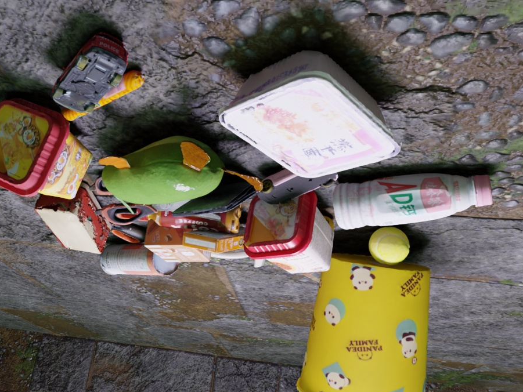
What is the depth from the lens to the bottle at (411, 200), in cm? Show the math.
Opposite edges: (333, 208), (491, 188)
True size across the line of sight ≈ 21.8 cm
Size in the image = √((491 − 333)² + (208 − 188)²) = 159 px
Focal length ≈ 530 px
Depth = focal length × true size ÷ size in the image = 530 × 21.8 ÷ 159 = 72.7 cm
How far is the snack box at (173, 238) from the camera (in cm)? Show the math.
Opposite edges: (145, 236), (210, 255)
True size across the line of sight ≈ 12.7 cm
Size in the image = √((210 − 145)² + (255 − 236)²) = 68 px
Depth = focal length × true size ÷ size in the image = 530 × 12.7 ÷ 68 = 99.0 cm
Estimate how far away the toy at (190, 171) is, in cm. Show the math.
Opposite edges: (115, 197), (255, 177)
True size across the line of sight ≈ 19.8 cm
Size in the image = √((255 − 115)² + (197 − 177)²) = 141 px
Depth = focal length × true size ÷ size in the image = 530 × 19.8 ÷ 141 = 74.4 cm
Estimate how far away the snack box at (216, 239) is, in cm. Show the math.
Opposite edges: (182, 243), (243, 239)
True size across the line of sight ≈ 10.6 cm
Size in the image = √((243 − 182)² + (243 − 239)²) = 61 px
Depth = focal length × true size ÷ size in the image = 530 × 10.6 ÷ 61 = 92.1 cm
